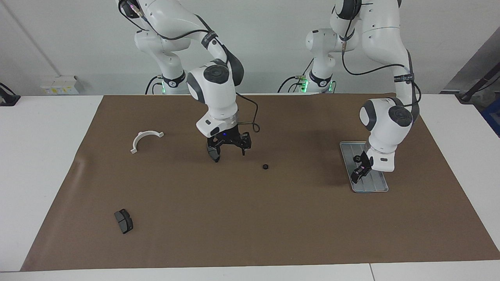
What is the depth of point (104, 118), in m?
1.135
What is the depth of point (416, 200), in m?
0.924
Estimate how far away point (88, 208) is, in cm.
87.8
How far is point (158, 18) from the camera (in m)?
0.688
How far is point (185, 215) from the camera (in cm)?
87.3
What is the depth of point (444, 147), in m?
1.079
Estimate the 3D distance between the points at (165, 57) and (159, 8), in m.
0.519
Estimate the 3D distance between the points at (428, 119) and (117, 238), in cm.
144.0
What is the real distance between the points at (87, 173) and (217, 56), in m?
0.709
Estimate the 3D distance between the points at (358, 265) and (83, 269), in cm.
88.9
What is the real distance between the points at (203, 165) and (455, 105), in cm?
131.1
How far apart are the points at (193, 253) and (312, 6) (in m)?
1.530
